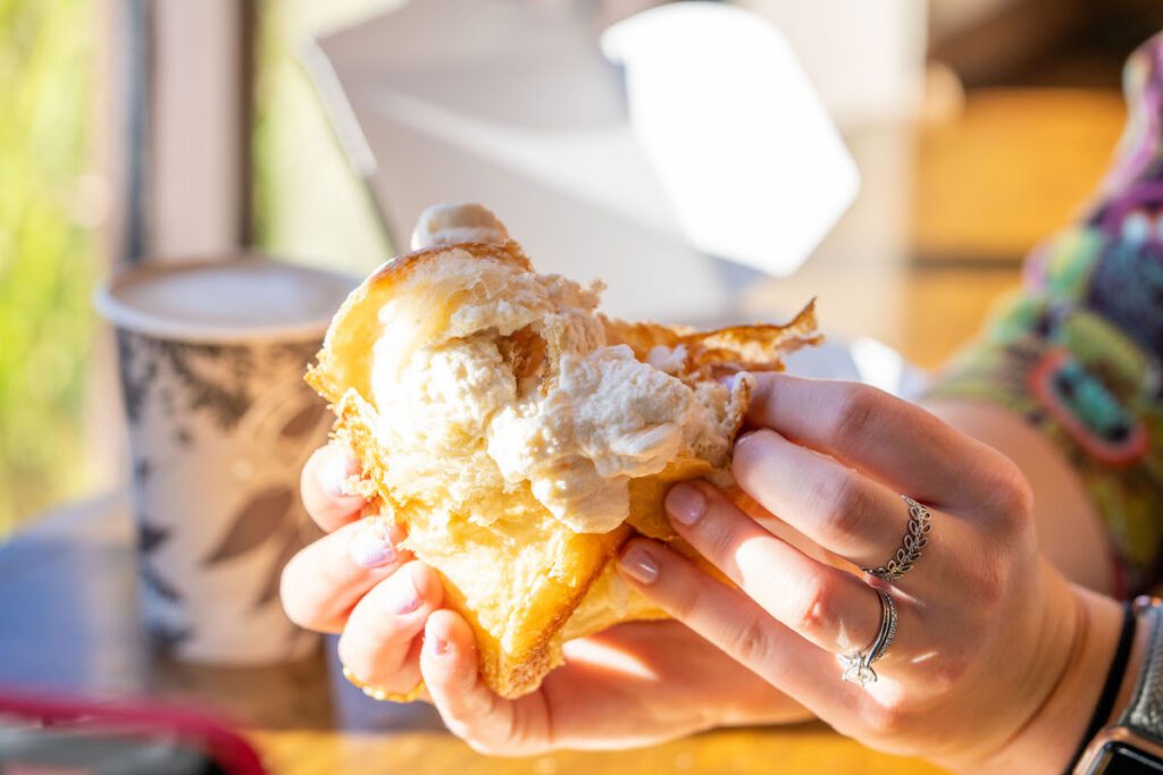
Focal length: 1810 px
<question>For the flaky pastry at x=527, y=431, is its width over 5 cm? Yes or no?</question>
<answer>Yes.</answer>
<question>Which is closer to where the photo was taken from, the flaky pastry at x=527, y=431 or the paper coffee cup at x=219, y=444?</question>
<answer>The flaky pastry.</answer>
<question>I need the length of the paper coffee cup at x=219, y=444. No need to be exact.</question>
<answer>11 cm.</answer>
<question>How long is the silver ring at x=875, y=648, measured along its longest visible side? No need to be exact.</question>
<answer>2 cm.</answer>
